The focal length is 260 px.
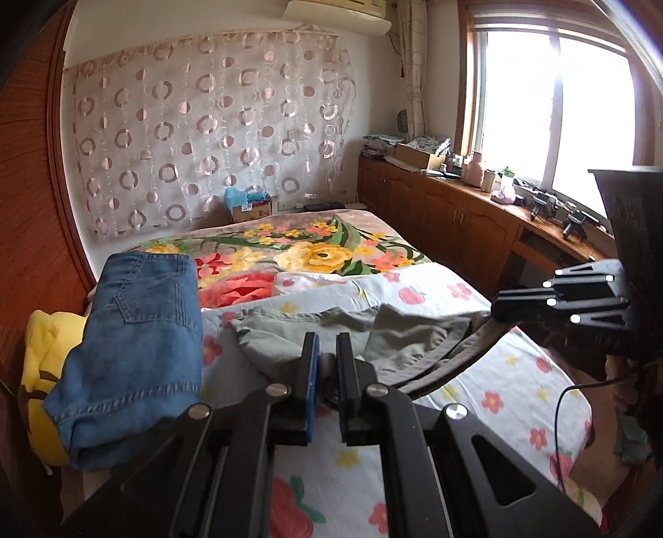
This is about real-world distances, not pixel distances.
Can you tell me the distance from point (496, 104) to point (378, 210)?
1379 millimetres

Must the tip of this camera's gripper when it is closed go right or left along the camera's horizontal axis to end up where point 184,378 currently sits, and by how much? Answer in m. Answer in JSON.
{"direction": "left", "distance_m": 0.135}

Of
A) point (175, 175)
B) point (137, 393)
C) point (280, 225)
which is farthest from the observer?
point (175, 175)

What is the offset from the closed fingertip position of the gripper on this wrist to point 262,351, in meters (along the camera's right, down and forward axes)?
(-0.075, 0.052, 0.143)

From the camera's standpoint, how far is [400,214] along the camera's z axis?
6.149 ft

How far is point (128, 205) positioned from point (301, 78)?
163.8cm

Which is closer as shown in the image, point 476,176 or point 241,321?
point 241,321

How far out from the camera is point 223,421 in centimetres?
6.6

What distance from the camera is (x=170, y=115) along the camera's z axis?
1261mm

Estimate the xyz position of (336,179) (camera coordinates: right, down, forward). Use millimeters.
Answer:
(65, -832, 2116)

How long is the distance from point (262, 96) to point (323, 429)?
2009mm

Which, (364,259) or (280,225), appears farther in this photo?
(280,225)

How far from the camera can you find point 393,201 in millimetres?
1902

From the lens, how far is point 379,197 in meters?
2.042

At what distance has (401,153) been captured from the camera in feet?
5.666

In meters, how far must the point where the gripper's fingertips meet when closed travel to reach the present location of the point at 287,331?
0.210

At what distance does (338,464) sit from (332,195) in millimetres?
2165

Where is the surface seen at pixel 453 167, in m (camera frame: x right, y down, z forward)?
(0.927, -0.799, 1.611)

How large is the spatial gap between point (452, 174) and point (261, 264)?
4.849ft

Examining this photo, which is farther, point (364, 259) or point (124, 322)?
point (364, 259)

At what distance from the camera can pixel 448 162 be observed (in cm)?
162.7

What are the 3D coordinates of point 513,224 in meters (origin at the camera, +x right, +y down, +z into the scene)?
(0.969, -0.266, 1.063)

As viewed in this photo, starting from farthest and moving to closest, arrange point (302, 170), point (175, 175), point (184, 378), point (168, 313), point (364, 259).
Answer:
point (302, 170) → point (175, 175) → point (364, 259) → point (168, 313) → point (184, 378)

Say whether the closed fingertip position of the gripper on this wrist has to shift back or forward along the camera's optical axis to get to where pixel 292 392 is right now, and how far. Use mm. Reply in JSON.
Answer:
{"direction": "back", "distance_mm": 51}

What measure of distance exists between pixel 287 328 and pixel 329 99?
2014 millimetres

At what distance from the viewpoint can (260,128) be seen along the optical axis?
163.9cm

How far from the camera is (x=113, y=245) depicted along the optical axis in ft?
4.884
